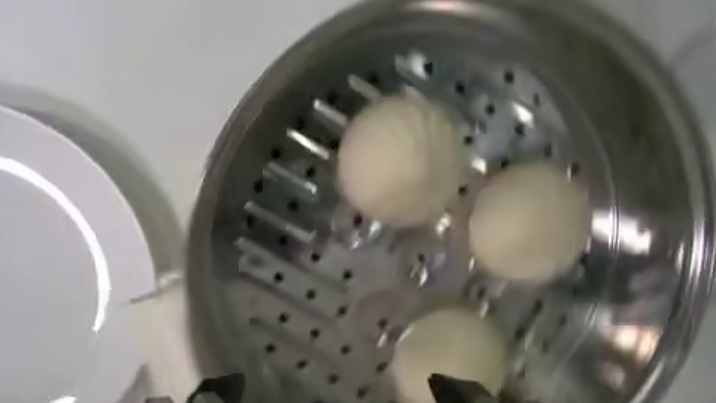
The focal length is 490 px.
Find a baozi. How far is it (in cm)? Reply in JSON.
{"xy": [402, 148], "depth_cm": 26.0}
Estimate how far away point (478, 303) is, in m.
0.344
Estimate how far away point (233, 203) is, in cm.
31.1
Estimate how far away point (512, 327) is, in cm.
35.2
